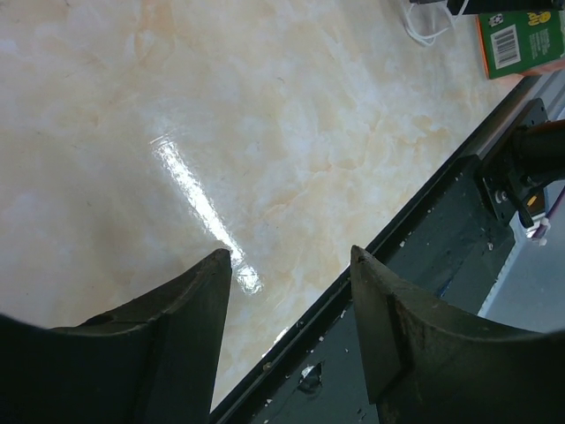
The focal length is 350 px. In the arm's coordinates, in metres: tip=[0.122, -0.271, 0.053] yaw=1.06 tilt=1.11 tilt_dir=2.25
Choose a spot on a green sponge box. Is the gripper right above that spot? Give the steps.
Green sponge box: pixel (521, 40)
Going straight down, the gripper lands at: (240, 255)
Error right in the picture ≈ 0.282 m
Error up in the picture ≈ 0.205 m
Picture right, in the arm's axes = (cos(yaw), sin(yaw)) = (cos(1.06), sin(1.06)) = (0.489, 0.872)
Picture up, in the arm's axes = (-sin(yaw), cos(yaw)) = (-0.872, 0.489)
Move = error right * picture right + error up * picture up = 0.282 * (0.489, 0.872) + 0.205 * (-0.872, 0.489) = (-0.041, 0.346) m
Target = tip + move = (0.122, -0.271) + (-0.041, 0.346) = (0.081, 0.075) m
Distance to move = sqrt((-0.041)^2 + 0.346^2) = 0.348 m
Lined up (within 0.02 m)? 0.348 >= 0.02, so no
